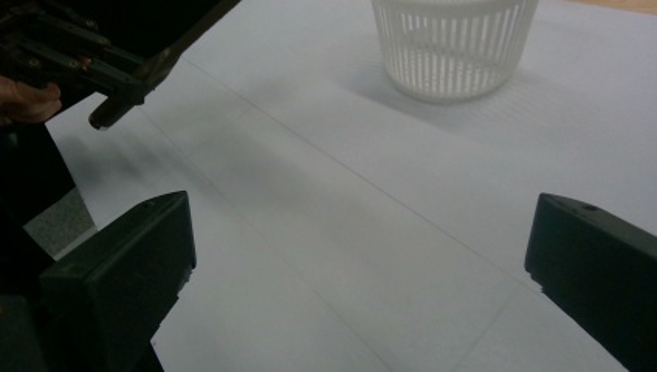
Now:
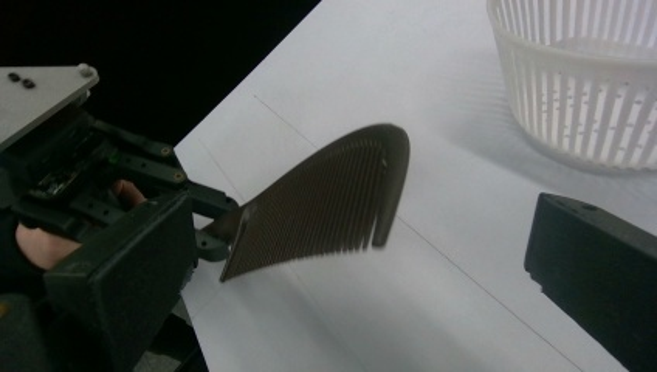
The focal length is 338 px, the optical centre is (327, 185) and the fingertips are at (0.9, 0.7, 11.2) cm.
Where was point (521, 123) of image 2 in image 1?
[391, 74]
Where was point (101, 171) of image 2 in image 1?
[31, 24]
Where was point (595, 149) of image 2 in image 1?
[443, 88]
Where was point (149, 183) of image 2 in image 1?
[77, 46]
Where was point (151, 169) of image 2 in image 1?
[77, 31]
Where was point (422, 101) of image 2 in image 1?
[324, 63]
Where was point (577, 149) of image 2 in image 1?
[428, 89]
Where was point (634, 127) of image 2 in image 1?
[471, 70]
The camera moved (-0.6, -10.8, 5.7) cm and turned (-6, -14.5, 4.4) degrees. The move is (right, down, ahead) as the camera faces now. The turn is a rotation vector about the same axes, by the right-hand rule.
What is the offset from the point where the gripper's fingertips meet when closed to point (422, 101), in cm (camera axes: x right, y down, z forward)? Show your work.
Same point in image 1: (324, 63)
Lens distortion: small
With the camera's turn undone = (324, 63) rotated by (6, 14.5, -4.4) degrees = (401, 14)
Parallax in y = 14 - 101 = -87 px
Pixels from centre = 14 - 185 = -171 px
Depth = (focal length × move down - pixels from centre × move ahead) / parallax = (338 × (-10.8) - (-171) × 5.7) / (-87) = (-3650.4 - (-974.7)) / (-87) = -2675.7 / (-87) = 30.8 cm
Right of the camera = (x - centre x) × depth / focal length = (422 - 327) × 30.8 / 338 = 8.7 cm
Down from the camera = (y - centre y) × depth / focal length = (101 - 185) × 30.8 / 338 = -7.7 cm
From the fingertips = (right, down, depth) - fingertips = (8.7, -7.7, 30.8) - (0.9, 0.7, 11.2) = (7.8, -8.4, 19.6) cm
Would closing now pinch that exact spot? no
